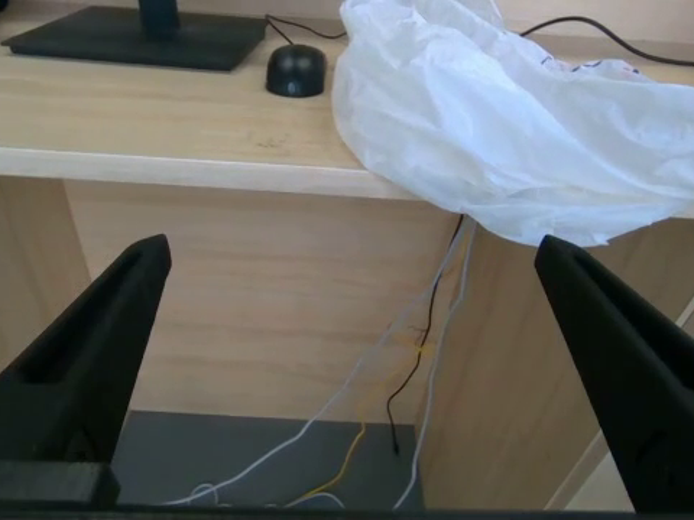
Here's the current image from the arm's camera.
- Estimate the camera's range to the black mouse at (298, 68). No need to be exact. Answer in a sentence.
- I'd say 0.40m.
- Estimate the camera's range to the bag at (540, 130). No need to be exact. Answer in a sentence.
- I'd say 0.23m.
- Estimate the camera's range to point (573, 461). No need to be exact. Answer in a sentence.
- I'd say 0.52m.
